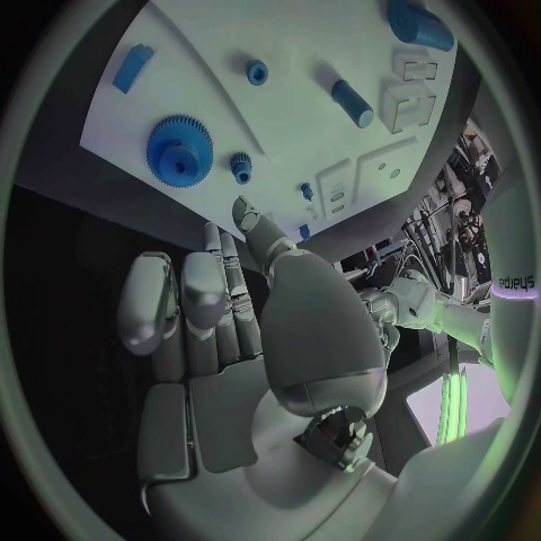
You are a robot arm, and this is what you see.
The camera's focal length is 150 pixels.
What is the Euclidean distance between pixel (202, 166) and pixel (277, 220) in mm?
161 millimetres

Less than 400 millimetres from the camera: is that where pixel (154, 211) is?
Yes

Which is farther out, pixel (180, 200) or pixel (202, 166)?
Pixel (180, 200)

How far from the camera would you say pixel (233, 196) is in mm?
183 millimetres

How far into the scene is pixel (337, 187), counting from the camera in mm?
204 millimetres

Is pixel (381, 231) farther from the camera than pixel (277, 220), or is it the other way around?
Pixel (381, 231)

